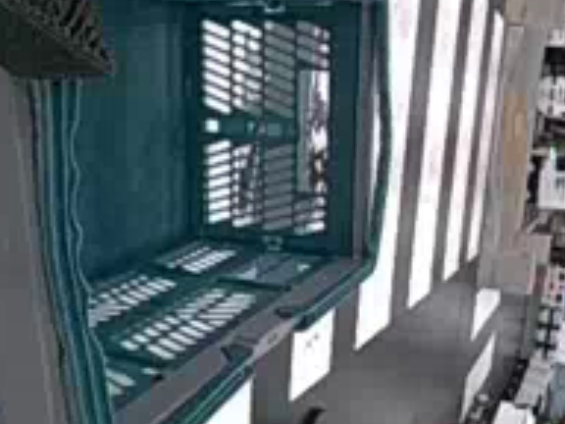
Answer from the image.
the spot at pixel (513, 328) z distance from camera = 10.26 m
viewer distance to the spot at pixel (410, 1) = 3.32 m
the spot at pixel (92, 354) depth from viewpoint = 0.21 m
